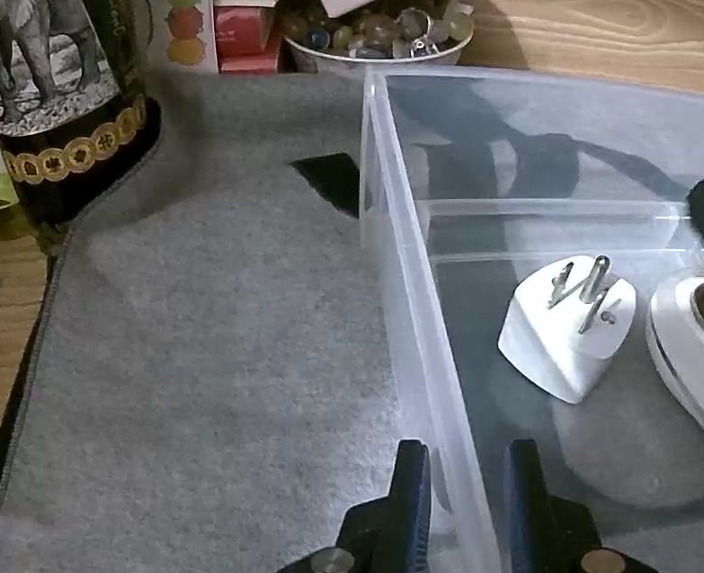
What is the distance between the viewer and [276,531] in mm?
145

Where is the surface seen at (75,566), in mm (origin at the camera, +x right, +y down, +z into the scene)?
(-87, 79, 136)

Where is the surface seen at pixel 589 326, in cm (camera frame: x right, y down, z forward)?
(7.0, 1.2, 15.4)

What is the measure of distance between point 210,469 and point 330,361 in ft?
0.175

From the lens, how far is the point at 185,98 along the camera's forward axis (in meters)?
0.244

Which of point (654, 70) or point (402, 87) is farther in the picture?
point (654, 70)

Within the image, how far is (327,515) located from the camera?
0.148 metres

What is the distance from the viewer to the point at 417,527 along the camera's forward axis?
0.276 feet

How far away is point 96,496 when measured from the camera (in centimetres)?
15.1

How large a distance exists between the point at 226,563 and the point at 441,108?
6.10 inches

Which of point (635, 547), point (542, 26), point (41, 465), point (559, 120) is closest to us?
point (635, 547)

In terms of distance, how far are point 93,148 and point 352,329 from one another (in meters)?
0.122

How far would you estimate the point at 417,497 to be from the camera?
91 mm

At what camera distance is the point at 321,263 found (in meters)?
0.210

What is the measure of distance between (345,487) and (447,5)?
26.3 centimetres

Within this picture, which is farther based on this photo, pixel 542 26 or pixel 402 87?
pixel 542 26

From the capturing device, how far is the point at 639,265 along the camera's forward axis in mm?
211

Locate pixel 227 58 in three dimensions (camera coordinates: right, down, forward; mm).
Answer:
(-64, -109, 248)

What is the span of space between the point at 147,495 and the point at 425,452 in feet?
0.315

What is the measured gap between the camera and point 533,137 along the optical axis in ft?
0.610

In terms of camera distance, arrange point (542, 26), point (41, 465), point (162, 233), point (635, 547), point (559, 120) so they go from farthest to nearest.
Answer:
1. point (542, 26)
2. point (162, 233)
3. point (559, 120)
4. point (41, 465)
5. point (635, 547)

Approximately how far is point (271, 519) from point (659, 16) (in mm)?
395

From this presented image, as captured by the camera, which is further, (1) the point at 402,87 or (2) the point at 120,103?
(2) the point at 120,103
